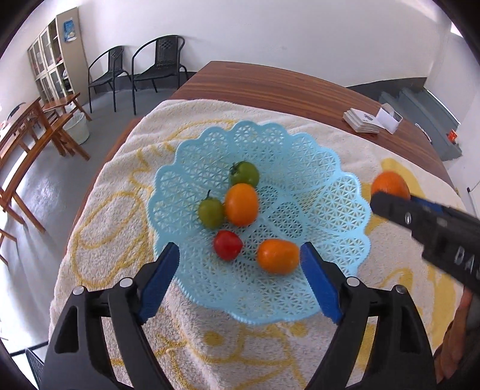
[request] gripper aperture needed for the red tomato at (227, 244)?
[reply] 2.7 cm
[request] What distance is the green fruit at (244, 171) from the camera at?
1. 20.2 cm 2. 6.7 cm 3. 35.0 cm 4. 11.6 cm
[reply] 1
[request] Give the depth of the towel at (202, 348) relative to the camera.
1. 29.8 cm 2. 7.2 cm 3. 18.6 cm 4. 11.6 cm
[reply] 4
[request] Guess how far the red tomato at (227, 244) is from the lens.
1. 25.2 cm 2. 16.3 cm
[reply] 2
